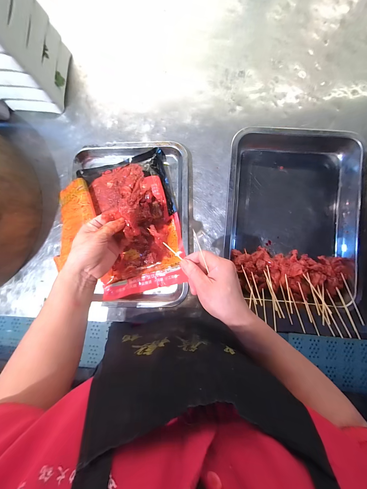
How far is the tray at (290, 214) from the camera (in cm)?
40.8
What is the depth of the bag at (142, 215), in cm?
42.7
